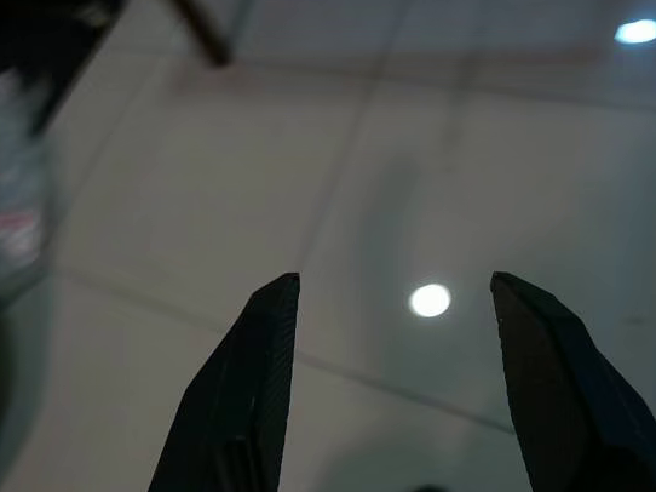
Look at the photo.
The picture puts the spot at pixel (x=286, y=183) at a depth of 92.3 centimeters.
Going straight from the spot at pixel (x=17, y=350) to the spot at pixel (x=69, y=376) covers 13.1 centimeters.
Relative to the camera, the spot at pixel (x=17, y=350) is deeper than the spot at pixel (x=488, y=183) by 12.6 centimeters.
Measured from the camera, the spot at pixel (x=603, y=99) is 84.0 centimeters away.
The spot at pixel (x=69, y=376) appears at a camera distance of 92.2 centimeters.
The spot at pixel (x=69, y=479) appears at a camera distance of 86.6 centimeters.
